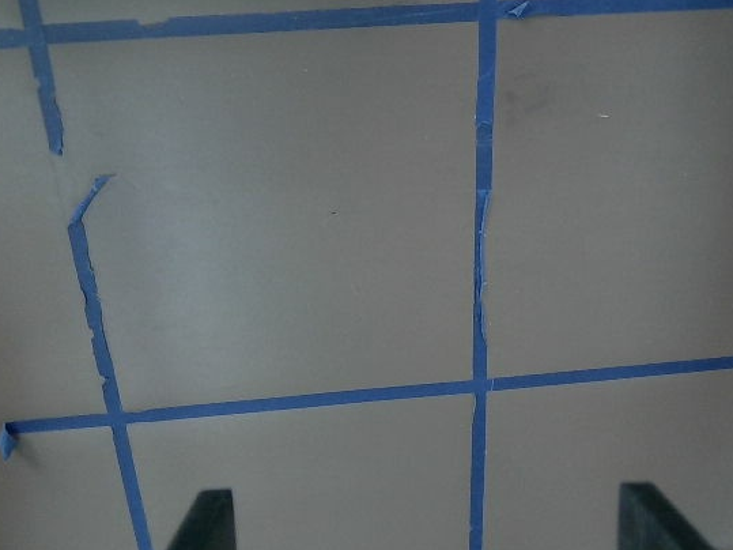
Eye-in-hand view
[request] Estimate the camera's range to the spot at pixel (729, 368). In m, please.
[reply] 0.443 m
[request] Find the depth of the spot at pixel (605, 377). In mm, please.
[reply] 437 mm
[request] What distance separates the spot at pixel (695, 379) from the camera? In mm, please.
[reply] 444 mm
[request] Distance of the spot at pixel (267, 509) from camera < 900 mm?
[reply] Yes
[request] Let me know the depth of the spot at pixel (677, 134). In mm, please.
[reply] 380 mm
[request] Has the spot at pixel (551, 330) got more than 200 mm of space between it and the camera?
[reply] Yes
